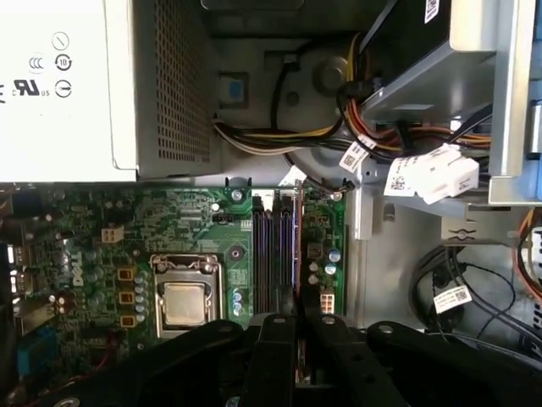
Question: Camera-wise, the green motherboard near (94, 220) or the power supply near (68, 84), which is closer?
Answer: the power supply

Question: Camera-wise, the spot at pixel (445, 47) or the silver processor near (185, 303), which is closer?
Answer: the spot at pixel (445, 47)

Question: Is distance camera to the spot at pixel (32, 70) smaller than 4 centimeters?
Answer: no

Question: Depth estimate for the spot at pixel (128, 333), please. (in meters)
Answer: around 0.258 meters

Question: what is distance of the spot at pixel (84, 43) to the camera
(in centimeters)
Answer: around 9.8 centimeters

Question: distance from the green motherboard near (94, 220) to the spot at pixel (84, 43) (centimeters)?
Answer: around 17.9 centimeters

